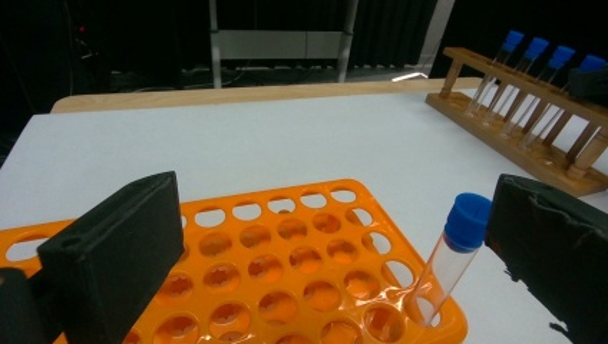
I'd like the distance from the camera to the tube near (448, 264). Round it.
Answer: The camera is 0.13 m from the tube near (448, 264).
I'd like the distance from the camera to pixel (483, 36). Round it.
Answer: The camera is 1.31 m from pixel (483, 36).
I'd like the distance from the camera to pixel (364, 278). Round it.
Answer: The camera is 0.17 m from pixel (364, 278).
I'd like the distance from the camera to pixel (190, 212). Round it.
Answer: The camera is 0.19 m from pixel (190, 212).
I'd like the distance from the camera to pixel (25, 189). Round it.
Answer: The camera is 0.25 m from pixel (25, 189).
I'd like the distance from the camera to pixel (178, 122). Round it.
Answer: The camera is 0.37 m from pixel (178, 122).
